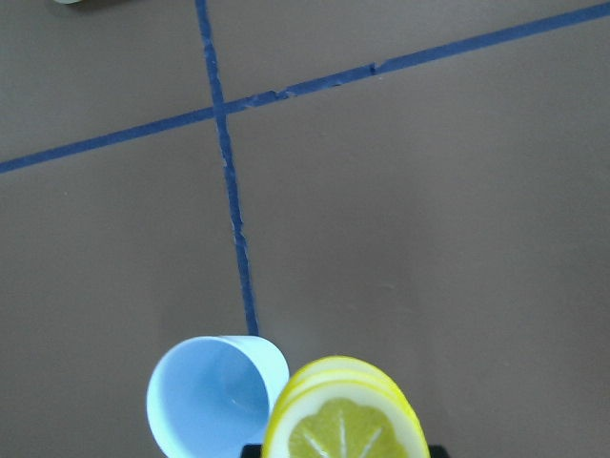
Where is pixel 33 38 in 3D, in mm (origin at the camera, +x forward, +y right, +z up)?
(409, -254, 176)

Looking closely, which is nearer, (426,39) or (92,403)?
(426,39)

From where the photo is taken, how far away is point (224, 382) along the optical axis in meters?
0.330

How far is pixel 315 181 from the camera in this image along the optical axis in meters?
0.341

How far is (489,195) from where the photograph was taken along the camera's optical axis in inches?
12.41

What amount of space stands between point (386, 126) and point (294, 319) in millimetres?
162

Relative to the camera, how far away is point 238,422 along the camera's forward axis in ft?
1.018

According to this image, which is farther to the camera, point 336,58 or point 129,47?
point 129,47

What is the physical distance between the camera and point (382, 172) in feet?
1.088

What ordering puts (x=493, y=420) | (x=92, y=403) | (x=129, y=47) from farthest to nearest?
(x=129, y=47) > (x=92, y=403) > (x=493, y=420)

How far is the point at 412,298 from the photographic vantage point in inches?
12.54

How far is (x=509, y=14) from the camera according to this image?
12.83 inches

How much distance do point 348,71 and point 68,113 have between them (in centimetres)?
25.1

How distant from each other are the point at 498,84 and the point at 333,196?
14.5 cm

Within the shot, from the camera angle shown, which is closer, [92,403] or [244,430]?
[244,430]

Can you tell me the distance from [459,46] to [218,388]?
0.312 metres

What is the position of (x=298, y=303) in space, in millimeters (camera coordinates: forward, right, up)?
(334, -6, -58)

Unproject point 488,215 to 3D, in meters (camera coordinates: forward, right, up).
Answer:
(0.314, 0.130, 0.009)

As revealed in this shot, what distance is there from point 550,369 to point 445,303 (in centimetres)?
7.9

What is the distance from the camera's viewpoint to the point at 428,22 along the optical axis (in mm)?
337

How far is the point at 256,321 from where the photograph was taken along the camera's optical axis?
33.9 cm

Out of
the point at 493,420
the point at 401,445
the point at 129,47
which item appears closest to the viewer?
the point at 401,445

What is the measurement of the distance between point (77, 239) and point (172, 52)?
18.0 cm
